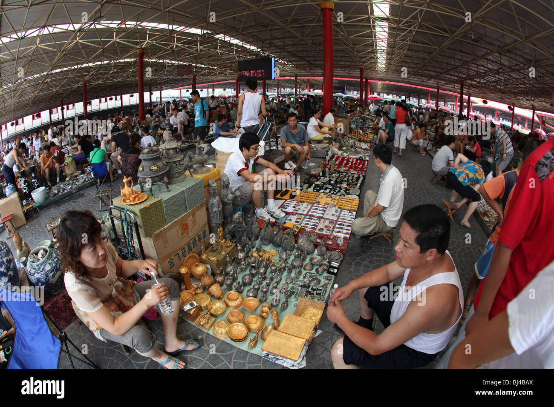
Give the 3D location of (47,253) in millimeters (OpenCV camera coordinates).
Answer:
(-2011, 436, 2539)

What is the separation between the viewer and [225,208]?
3.96 metres

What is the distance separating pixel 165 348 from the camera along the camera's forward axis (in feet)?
7.83

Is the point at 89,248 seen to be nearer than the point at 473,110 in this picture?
Yes

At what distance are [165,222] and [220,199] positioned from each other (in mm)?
916

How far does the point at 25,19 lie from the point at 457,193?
13137 mm

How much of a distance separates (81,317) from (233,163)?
2.58m

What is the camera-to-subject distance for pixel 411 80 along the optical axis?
102 ft

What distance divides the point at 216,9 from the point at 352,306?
13.7m

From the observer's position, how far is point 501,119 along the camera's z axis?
35.0 meters

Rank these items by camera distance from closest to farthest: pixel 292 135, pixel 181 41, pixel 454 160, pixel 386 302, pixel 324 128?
pixel 386 302 < pixel 454 160 < pixel 292 135 < pixel 324 128 < pixel 181 41

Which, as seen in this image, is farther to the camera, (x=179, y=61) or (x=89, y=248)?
(x=179, y=61)

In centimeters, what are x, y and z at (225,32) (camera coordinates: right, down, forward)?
(-270, -900, 1520)

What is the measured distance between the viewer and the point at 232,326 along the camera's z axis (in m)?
2.59

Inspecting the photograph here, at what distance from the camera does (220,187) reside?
423cm

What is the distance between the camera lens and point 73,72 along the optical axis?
18.1m

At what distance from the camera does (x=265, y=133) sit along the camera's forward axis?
580 cm

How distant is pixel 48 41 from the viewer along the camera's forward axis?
1179 cm

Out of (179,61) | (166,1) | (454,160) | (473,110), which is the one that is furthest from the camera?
(473,110)

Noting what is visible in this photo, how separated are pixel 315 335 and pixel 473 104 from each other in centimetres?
4580

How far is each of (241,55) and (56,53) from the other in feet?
40.4

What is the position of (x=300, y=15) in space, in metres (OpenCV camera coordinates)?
(1.13, -8.95, 13.79)

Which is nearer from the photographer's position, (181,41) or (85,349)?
(85,349)
